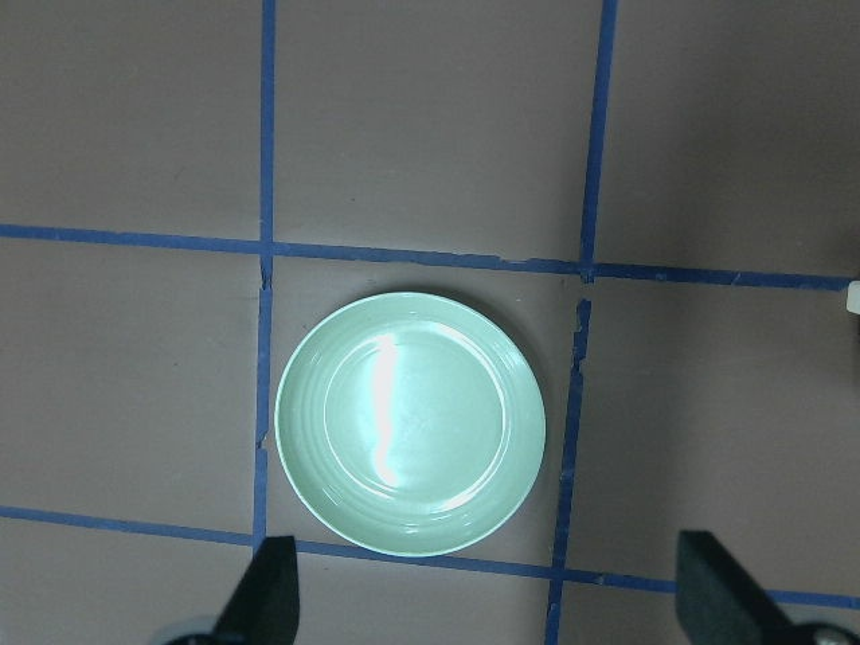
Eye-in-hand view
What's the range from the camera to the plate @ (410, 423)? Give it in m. Looks like 0.48 m.
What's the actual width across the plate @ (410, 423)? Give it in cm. That'd be about 20 cm.
